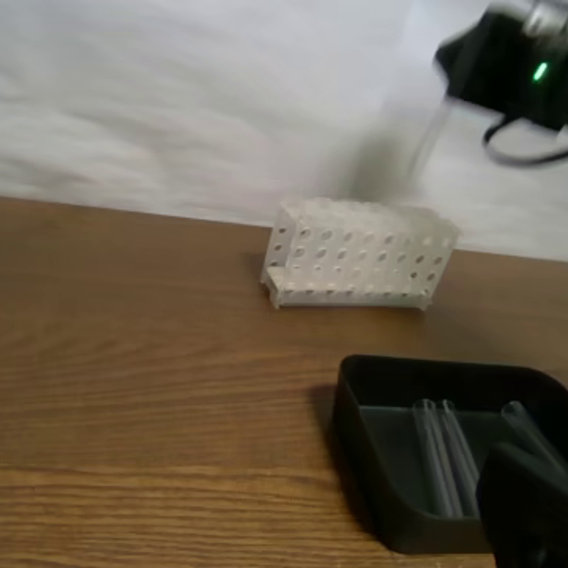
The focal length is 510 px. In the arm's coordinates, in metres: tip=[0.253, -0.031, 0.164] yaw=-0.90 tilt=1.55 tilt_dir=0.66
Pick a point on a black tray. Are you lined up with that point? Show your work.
Black tray: pixel (382, 381)
Where the gripper would land, going straight down: below the picture
Error right in the picture: about 0.131 m
Error up in the picture: about 0.239 m
Picture right, in the arm's axes = (cos(yaw), sin(yaw)) = (cos(-0.90), sin(-0.90)) = (0.622, -0.783)
Picture up, in the arm's axes = (-sin(yaw), cos(yaw)) = (0.783, 0.622)
Move = error right * picture right + error up * picture up = 0.131 * (0.622, -0.783) + 0.239 * (0.783, 0.622) = (0.269, 0.046) m
New position = tip + move = (0.253, -0.031) + (0.269, 0.046) = (0.522, 0.015) m
Distance to move = sqrt(0.269^2 + 0.046^2) = 0.273 m
Lined up (within 0.02 m)? 0.273 >= 0.02, so no
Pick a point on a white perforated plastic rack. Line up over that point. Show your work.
White perforated plastic rack: pixel (357, 253)
Where the gripper would land, going straight down: below the picture
Error right in the picture: about 0.125 m
Error up in the picture: about 0.387 m
Picture right, in the arm's axes = (cos(yaw), sin(yaw)) = (cos(-0.90), sin(-0.90)) = (0.622, -0.783)
Picture up, in the arm's axes = (-sin(yaw), cos(yaw)) = (0.783, 0.622)
Move = error right * picture right + error up * picture up = 0.125 * (0.622, -0.783) + 0.387 * (0.783, 0.622) = (0.381, 0.143) m
New position = tip + move = (0.253, -0.031) + (0.381, 0.143) = (0.634, 0.112) m
Distance to move = sqrt(0.381^2 + 0.143^2) = 0.407 m
Lined up before moving (within 0.02 m)? 0.407 >= 0.02, so no
